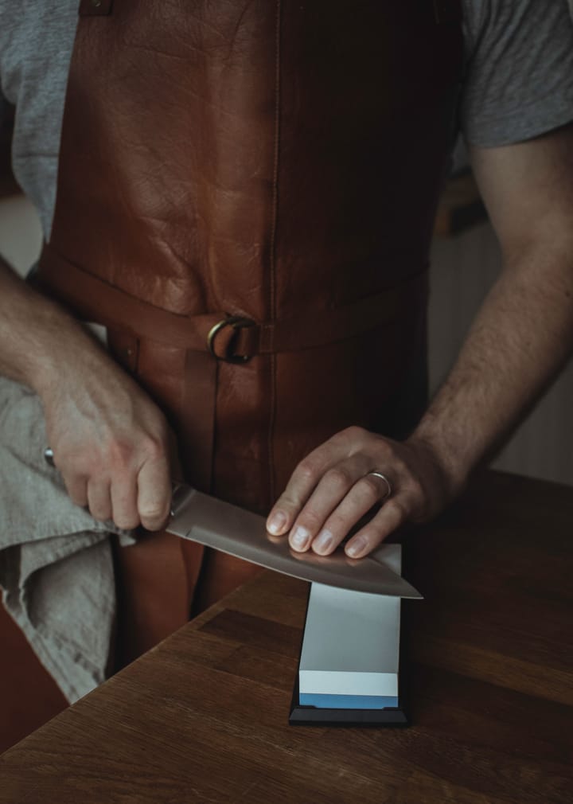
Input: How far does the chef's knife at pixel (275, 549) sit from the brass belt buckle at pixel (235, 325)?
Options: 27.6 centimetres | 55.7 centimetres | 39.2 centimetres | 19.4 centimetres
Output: 19.4 centimetres
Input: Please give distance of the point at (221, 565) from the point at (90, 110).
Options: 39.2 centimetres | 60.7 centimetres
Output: 39.2 centimetres
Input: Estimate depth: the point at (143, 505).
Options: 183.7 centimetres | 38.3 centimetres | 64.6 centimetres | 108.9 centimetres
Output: 108.9 centimetres
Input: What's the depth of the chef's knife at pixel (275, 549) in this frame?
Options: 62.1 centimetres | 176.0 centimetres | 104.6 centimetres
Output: 104.6 centimetres
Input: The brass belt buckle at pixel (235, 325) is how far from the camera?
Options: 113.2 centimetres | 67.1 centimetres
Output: 113.2 centimetres
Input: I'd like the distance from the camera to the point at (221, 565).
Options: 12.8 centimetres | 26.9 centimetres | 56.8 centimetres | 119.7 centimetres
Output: 119.7 centimetres
